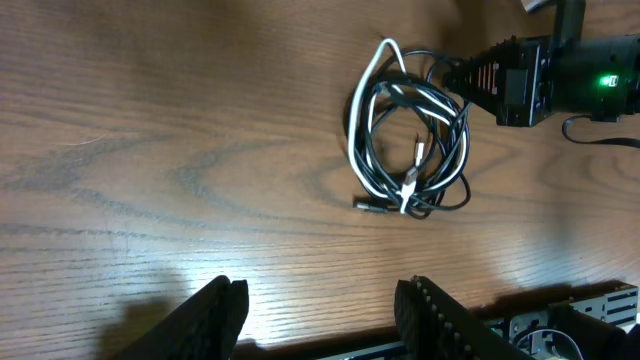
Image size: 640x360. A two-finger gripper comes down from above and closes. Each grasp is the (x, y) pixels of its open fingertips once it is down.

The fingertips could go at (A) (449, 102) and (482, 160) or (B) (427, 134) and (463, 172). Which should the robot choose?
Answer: B

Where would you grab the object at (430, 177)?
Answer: [[424, 134], [453, 96]]

